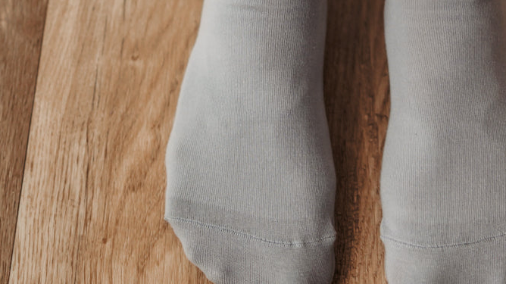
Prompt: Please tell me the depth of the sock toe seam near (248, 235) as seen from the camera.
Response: 57.7 centimetres.

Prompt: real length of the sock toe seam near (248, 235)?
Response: 9.1 centimetres.

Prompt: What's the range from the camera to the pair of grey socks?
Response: 58.2 centimetres.

